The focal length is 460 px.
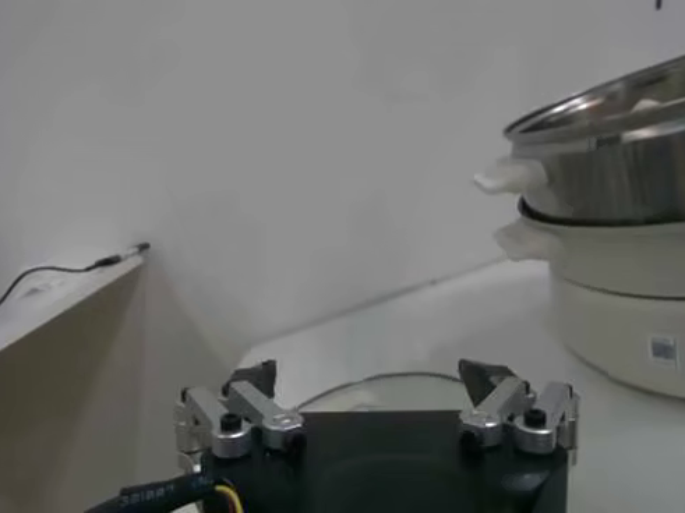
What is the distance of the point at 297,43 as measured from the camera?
645 mm

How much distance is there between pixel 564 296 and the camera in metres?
0.399

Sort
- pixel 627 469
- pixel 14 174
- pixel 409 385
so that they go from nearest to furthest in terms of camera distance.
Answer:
pixel 627 469
pixel 409 385
pixel 14 174

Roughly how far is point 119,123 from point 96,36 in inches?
4.66

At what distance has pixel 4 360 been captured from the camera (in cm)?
77.9

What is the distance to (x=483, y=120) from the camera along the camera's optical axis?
0.671m

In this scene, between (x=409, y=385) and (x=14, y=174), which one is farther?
(x=14, y=174)

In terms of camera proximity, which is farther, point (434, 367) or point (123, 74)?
point (123, 74)

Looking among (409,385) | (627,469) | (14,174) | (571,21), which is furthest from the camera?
(14,174)

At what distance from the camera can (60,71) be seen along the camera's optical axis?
0.658 metres

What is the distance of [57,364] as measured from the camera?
0.781 metres

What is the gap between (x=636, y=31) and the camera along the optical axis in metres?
0.634

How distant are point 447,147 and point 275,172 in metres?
0.260

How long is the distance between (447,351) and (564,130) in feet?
0.959

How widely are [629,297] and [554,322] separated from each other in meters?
0.180

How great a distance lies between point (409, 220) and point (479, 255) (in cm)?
12.7

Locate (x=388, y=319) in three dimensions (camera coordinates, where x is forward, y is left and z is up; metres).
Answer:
(0.668, -0.067, -0.092)

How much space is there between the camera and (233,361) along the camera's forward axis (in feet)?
2.560

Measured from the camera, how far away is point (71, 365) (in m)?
0.782

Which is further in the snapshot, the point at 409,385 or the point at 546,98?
the point at 546,98

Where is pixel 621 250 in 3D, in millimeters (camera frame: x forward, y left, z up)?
(316, -194, 4)

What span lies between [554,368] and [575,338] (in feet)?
0.140

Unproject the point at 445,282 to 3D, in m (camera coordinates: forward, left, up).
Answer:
(0.721, -0.163, -0.041)
